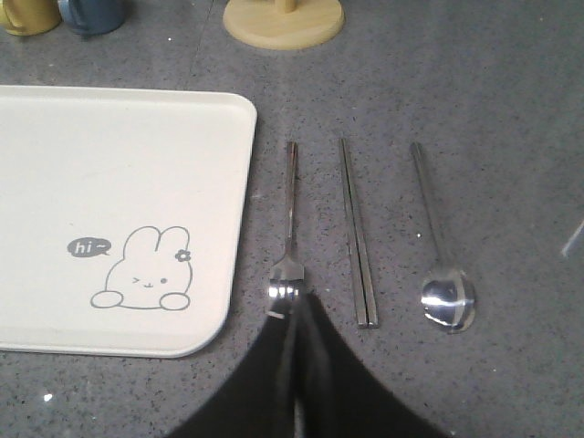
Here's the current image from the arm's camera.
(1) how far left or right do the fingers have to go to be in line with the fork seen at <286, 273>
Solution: 0.6 cm left
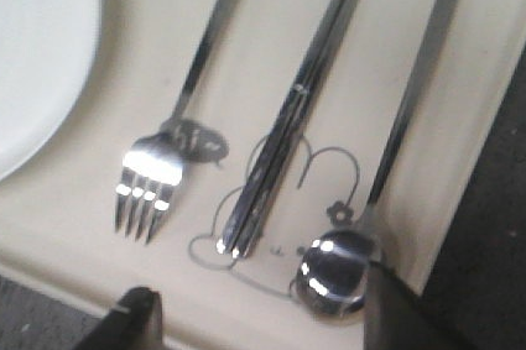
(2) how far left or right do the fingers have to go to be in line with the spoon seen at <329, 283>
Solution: 2.7 cm right
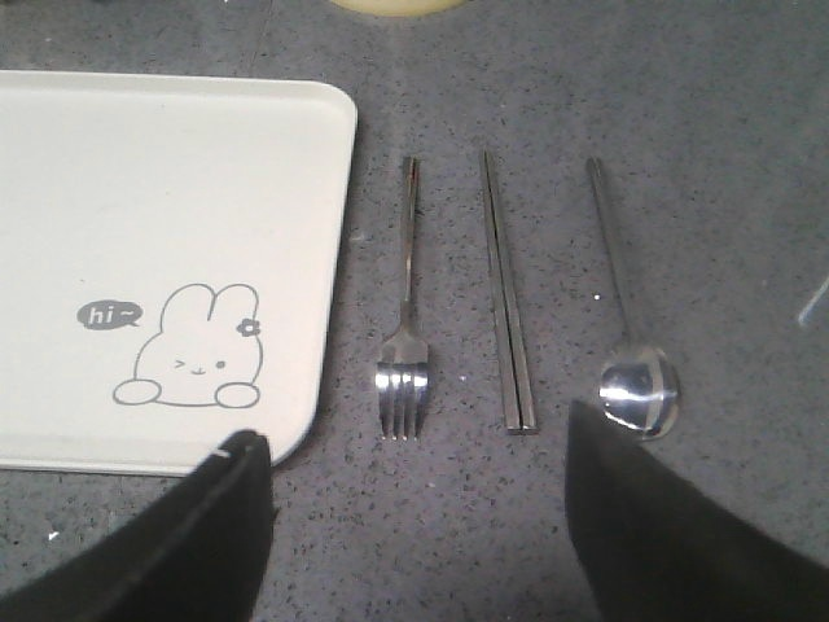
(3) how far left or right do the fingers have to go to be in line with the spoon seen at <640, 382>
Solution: 10.5 cm right
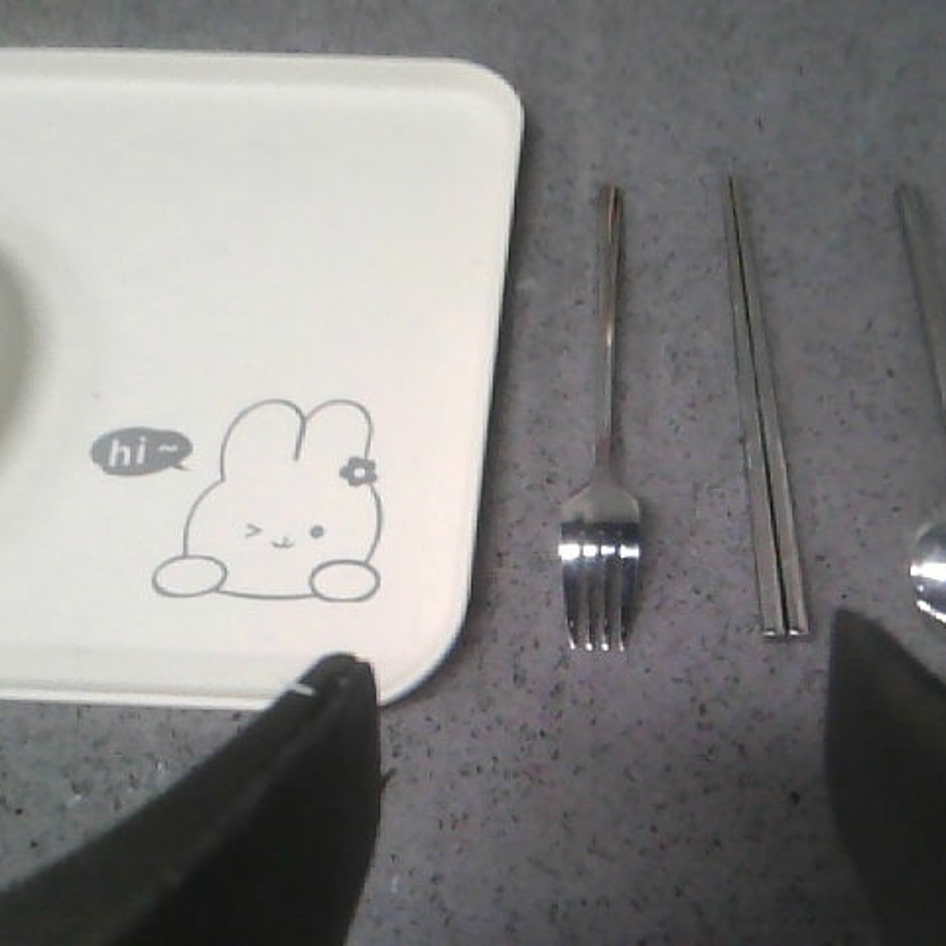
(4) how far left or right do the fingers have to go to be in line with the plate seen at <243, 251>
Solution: 13.1 cm left
